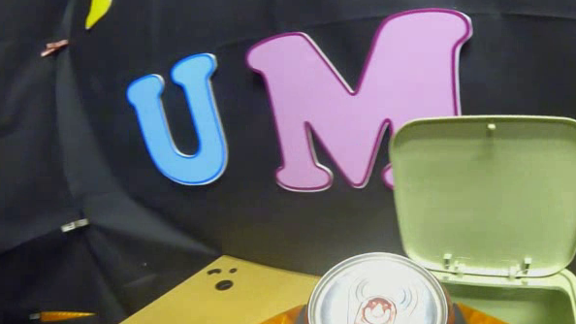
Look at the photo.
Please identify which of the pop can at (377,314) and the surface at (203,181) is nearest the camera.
the pop can at (377,314)
